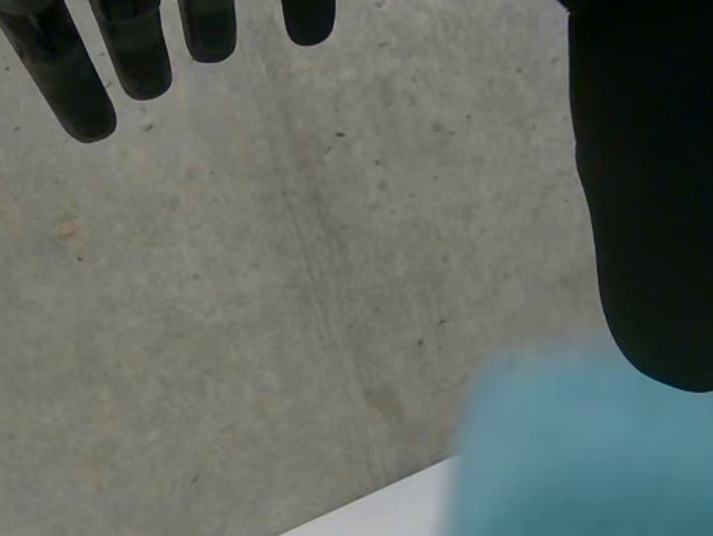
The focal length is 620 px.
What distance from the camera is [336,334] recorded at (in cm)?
73.8

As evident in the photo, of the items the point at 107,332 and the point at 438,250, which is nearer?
the point at 107,332

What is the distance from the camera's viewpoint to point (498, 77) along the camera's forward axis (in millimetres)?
807

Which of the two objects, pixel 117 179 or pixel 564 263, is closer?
pixel 117 179

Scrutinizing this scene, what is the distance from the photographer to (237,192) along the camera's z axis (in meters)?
0.70

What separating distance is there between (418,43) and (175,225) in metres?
0.37

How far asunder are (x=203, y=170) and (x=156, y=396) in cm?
25.7

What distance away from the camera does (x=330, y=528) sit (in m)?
0.69

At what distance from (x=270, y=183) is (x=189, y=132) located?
106 mm

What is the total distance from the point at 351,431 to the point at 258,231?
265mm

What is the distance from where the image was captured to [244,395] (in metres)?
0.70

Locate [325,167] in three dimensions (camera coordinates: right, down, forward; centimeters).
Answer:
(-3.7, -11.9, 73.1)

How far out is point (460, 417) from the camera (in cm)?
79.5

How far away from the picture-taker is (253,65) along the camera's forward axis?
70.2 cm

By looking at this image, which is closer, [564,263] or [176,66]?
[176,66]

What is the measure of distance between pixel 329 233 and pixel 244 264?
0.11 m

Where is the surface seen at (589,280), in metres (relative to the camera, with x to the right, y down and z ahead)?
(0.319, 0.017, 0.858)

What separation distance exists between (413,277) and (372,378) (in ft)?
0.44

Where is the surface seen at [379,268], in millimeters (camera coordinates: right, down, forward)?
(27, 0, 755)

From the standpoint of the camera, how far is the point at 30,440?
2.062 ft

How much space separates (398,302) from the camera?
0.76 metres
